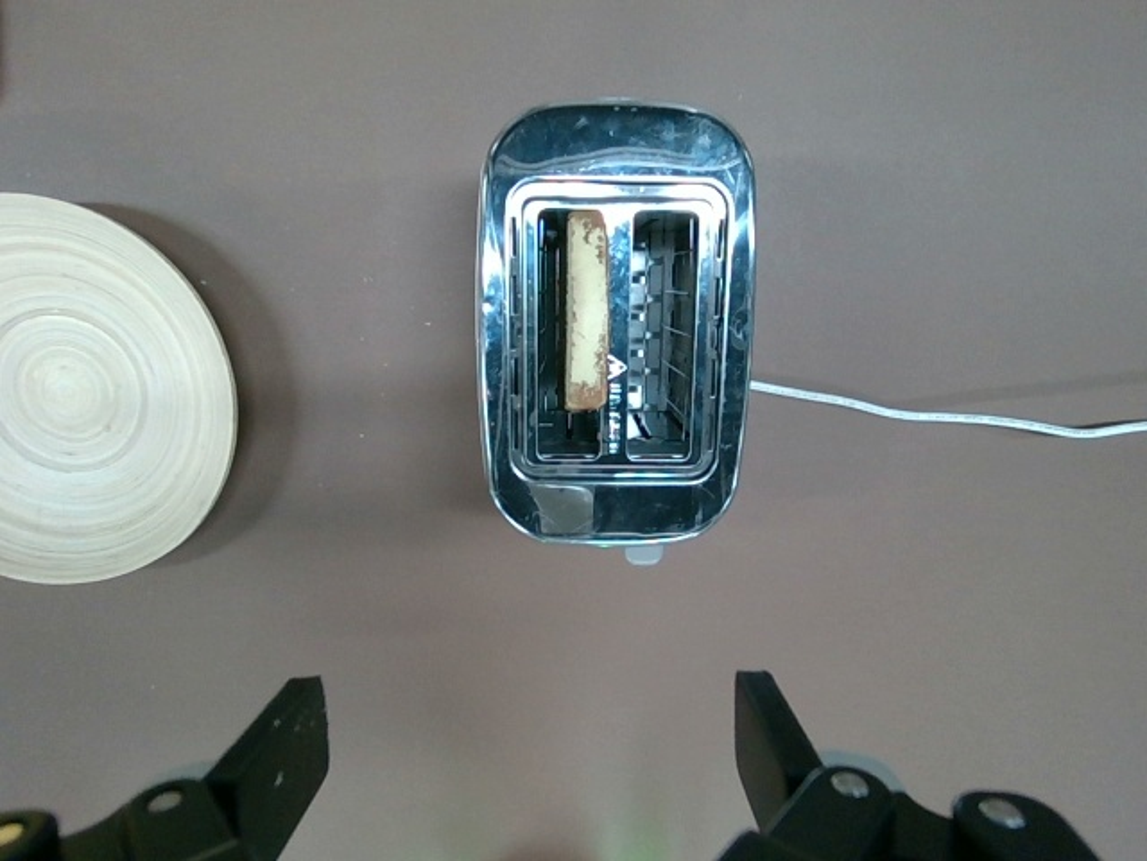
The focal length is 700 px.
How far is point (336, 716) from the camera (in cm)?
63.0
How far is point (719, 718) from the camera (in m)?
0.64
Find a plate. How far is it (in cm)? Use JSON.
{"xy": [117, 381], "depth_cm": 55.2}
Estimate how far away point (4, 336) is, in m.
0.54
